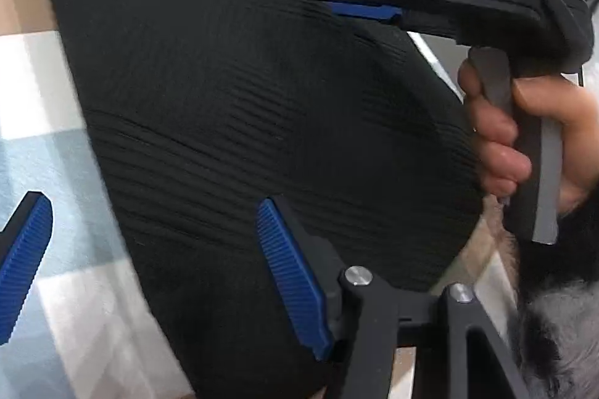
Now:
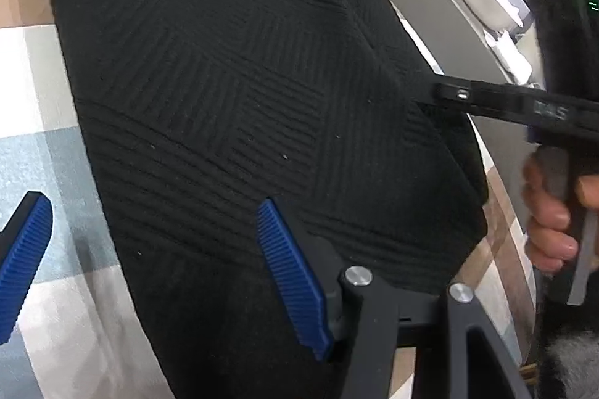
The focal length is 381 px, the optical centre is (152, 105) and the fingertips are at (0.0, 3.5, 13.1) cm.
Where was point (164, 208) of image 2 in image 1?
[165, 203]
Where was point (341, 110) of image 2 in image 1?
[334, 103]
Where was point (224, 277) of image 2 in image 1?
[226, 266]
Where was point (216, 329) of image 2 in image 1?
[226, 316]
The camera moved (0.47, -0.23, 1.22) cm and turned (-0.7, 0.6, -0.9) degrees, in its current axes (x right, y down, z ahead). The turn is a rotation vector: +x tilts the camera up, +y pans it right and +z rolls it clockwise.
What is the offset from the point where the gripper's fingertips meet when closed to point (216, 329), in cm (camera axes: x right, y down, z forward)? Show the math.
In image 1: (226, 316)
Lens distortion: too large to triangulate
Depth by eye ≈ 13.6 cm
Right of the camera ≈ 2.6 cm
Down from the camera ≈ 9.3 cm
From the fingertips = (right, down, depth) − fingertips = (2.6, 9.3, 13.6) − (0.0, 3.5, 13.1) = (2.6, 5.8, 0.5) cm
Would the fingertips close on that exact spot? no
